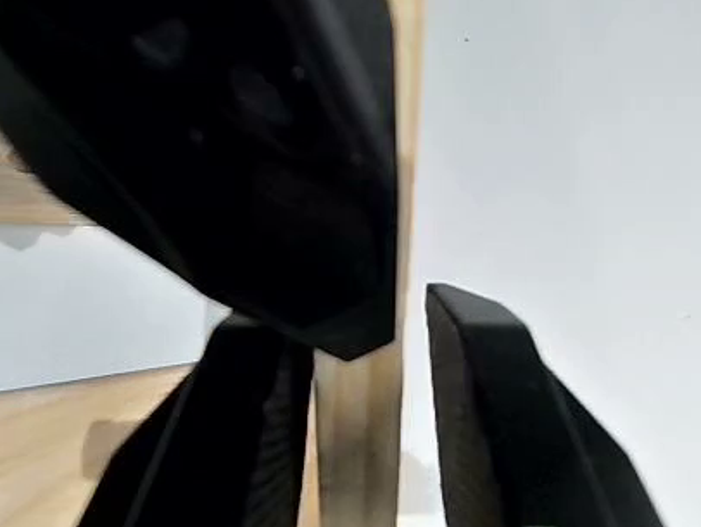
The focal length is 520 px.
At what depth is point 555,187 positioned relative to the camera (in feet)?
0.902

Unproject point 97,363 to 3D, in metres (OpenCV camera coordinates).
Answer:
(-0.097, 0.039, 0.206)

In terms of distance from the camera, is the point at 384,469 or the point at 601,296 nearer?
the point at 384,469

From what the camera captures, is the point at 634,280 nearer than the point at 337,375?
No

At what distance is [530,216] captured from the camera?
0.266m

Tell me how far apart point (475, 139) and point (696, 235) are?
134mm

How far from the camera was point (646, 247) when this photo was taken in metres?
0.272

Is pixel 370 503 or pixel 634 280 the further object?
pixel 634 280

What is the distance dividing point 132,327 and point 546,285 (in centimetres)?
18.8

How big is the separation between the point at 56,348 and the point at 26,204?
60 mm

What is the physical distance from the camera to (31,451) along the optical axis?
0.629ft

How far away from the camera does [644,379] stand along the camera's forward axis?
243 mm

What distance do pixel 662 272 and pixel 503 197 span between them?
93mm

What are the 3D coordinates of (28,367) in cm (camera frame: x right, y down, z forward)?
(-12.0, 3.9, 20.2)

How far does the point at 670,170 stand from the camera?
0.295 m

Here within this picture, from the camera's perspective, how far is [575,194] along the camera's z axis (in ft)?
0.905

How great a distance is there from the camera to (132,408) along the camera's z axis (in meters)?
0.200

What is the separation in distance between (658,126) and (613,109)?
0.030m

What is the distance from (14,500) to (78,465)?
22mm

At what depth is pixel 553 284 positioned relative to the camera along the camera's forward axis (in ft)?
0.831

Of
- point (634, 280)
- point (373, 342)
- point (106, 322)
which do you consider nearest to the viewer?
point (373, 342)

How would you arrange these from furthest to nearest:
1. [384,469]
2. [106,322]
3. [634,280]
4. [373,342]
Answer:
[634,280] → [106,322] → [384,469] → [373,342]

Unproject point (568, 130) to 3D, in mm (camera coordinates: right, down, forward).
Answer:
(124, -75, 292)
